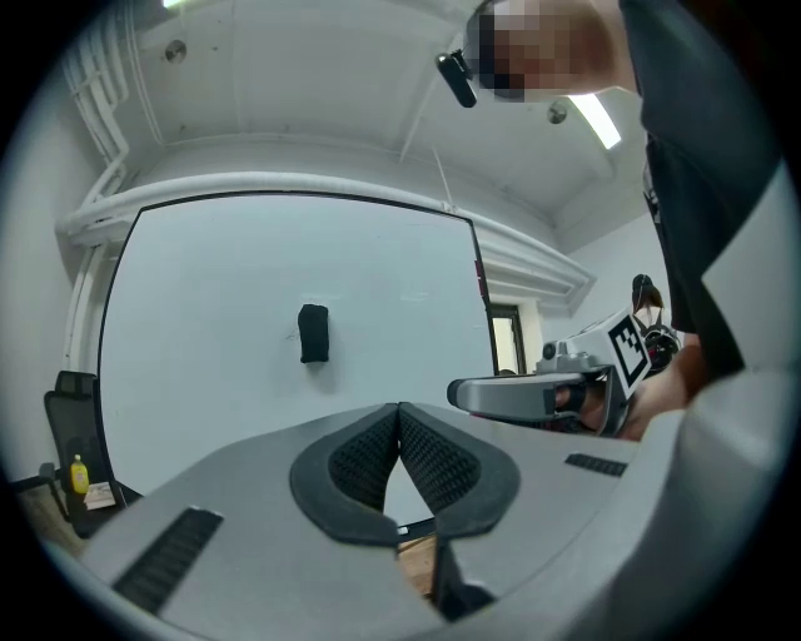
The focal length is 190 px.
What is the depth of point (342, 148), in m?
1.401
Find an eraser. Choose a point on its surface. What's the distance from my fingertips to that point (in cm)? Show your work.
Where the fingertips would meet: pixel (412, 403), depth: about 11.0 cm
Eraser: pixel (313, 332), depth: about 35.3 cm
Ahead = object depth - fingertip depth = 35.3 - 11.0 = 24.3 cm
Right of the fingertips: about -17.8 cm
Down from the fingertips: about -2.3 cm
Straight-line distance = sqrt(ahead^2 + right^2 + down^2) = sqrt(24.3^2 + (-17.8)^2 + (-2.3)^2) = 30.2 cm
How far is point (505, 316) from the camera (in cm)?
226.9
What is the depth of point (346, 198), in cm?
49.3
